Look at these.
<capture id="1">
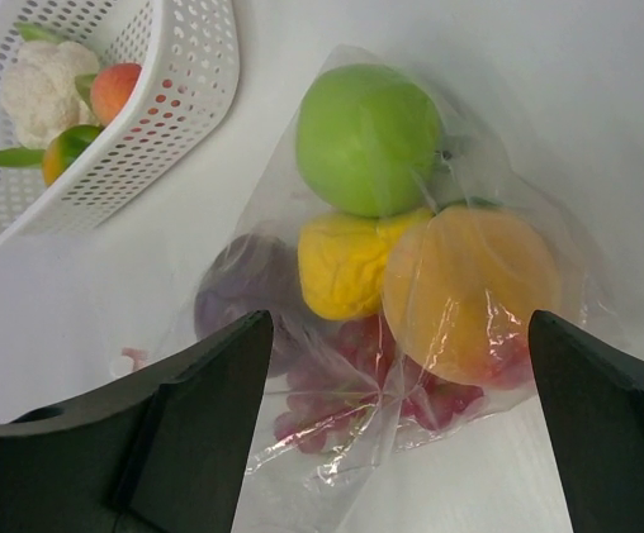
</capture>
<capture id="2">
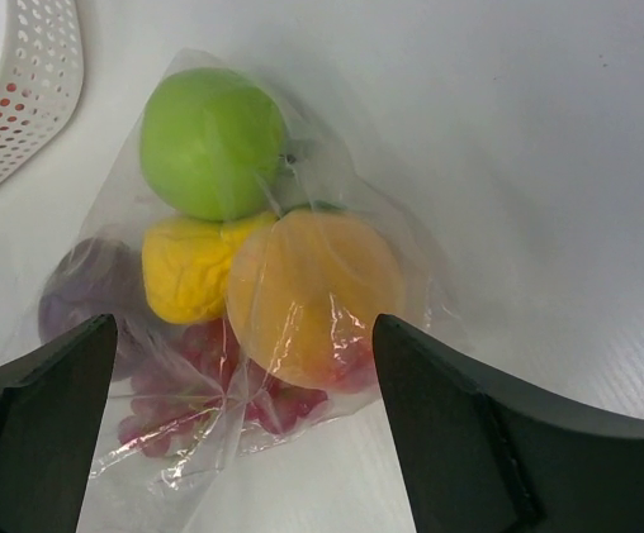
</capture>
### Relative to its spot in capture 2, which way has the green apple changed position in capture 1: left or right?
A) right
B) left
A) right

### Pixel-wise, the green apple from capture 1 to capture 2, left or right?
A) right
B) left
B) left

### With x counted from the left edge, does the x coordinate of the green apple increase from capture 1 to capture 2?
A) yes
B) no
B) no

